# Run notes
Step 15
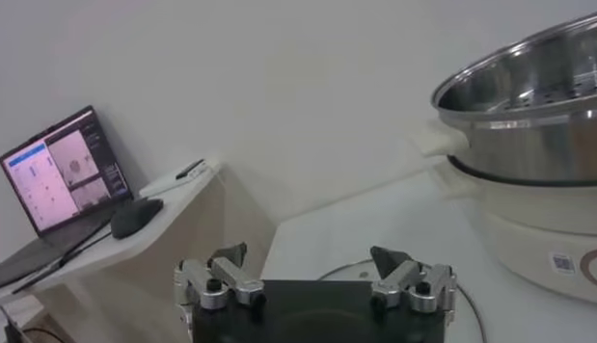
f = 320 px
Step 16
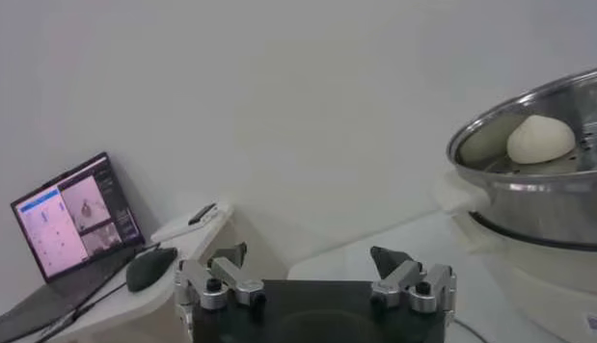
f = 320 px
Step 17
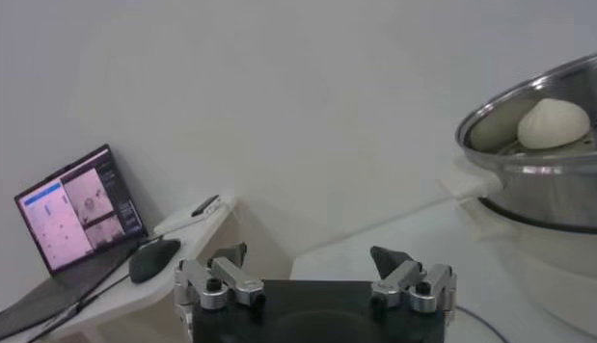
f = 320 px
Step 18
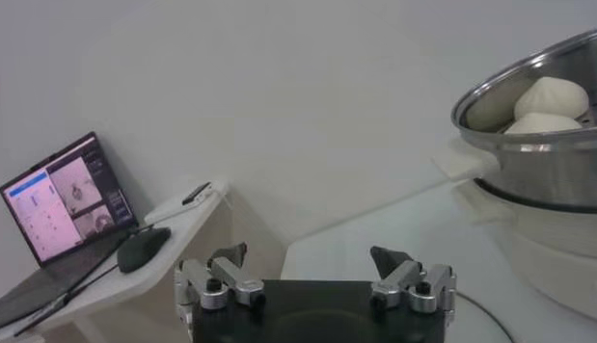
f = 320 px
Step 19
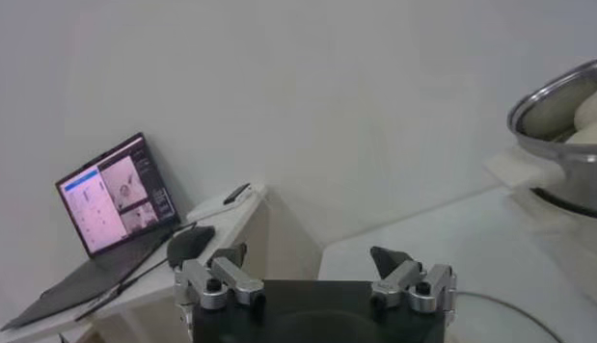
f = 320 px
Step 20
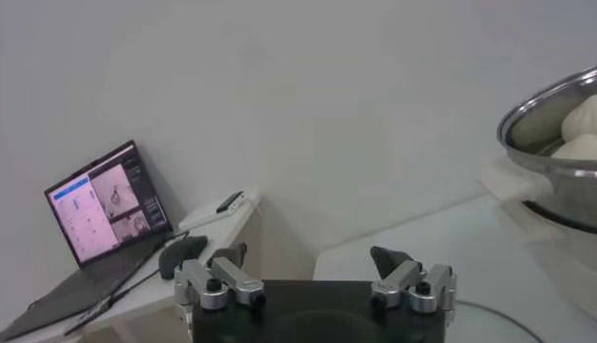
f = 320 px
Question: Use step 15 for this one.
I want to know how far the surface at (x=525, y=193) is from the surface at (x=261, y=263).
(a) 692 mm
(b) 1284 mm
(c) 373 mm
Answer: a

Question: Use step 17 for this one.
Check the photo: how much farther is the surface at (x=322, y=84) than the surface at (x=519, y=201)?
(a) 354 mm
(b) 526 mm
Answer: a

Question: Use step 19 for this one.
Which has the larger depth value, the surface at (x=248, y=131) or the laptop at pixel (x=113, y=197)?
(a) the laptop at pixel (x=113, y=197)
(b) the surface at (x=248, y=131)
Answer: a

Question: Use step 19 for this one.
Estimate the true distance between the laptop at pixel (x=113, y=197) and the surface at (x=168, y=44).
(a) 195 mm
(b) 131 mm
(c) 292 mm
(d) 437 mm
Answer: d

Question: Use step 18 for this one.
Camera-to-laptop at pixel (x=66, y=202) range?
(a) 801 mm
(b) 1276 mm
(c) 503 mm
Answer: a

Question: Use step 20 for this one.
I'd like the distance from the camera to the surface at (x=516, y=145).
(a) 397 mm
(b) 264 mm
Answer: a

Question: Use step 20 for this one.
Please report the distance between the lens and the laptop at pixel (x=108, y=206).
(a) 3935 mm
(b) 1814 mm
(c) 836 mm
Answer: c

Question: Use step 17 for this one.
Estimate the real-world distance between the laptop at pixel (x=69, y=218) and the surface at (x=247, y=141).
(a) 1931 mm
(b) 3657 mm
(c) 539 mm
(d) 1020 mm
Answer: c

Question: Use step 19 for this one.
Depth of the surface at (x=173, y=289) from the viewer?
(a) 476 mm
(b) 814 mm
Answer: a

